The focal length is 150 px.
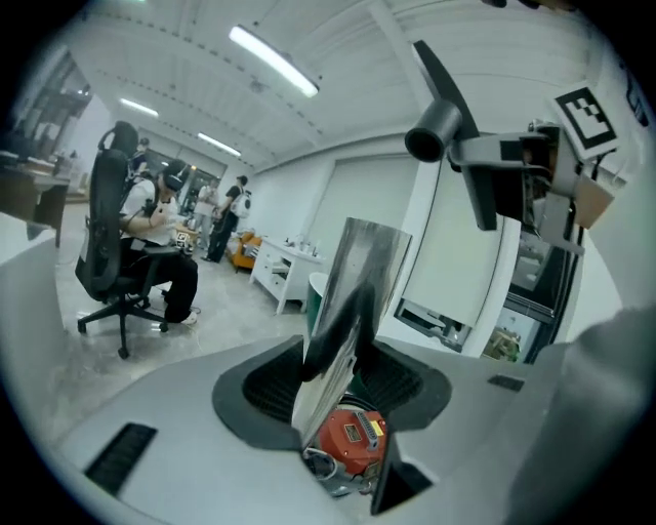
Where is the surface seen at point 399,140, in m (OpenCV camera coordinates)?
(0.954, -1.646, 1.739)

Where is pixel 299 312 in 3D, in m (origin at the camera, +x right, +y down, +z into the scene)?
(-0.417, 0.722, 2.025)

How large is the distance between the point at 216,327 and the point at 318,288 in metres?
0.925

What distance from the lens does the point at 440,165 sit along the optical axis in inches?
58.43

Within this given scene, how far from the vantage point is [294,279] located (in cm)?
178.9

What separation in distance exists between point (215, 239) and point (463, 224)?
11.883ft

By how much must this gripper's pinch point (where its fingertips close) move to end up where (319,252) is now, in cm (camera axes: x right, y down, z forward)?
(-18.4, -15.8, 231.6)

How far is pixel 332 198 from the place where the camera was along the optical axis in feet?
8.225

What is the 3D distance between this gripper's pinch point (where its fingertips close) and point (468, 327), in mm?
1858

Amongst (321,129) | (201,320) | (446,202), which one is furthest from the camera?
(321,129)

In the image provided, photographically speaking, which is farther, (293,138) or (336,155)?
(293,138)

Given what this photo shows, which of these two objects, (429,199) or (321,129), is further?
(321,129)

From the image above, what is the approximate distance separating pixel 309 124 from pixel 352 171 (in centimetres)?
119.5

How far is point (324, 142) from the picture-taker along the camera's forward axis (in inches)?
98.23

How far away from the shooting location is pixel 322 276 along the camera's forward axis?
59.75 inches

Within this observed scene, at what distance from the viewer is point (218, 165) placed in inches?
148.23

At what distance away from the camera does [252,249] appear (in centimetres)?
251.6

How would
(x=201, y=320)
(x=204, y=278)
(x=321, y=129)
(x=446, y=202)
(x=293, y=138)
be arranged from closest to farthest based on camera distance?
(x=201, y=320)
(x=446, y=202)
(x=204, y=278)
(x=321, y=129)
(x=293, y=138)

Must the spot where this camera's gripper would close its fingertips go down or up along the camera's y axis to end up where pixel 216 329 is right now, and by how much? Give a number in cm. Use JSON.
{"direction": "down", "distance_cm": 52.3}

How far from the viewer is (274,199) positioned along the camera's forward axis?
3461 mm

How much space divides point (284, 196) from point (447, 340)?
3734mm

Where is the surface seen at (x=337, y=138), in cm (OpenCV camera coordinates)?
(12.6, -209.1, 229.0)

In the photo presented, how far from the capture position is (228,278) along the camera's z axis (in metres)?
2.109

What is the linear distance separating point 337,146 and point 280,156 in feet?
6.442

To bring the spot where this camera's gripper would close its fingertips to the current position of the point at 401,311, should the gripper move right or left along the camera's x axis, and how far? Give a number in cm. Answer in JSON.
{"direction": "right", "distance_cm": 93.9}

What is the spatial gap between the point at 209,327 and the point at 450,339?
7.804 ft

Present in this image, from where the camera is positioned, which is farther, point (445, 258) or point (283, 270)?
point (283, 270)
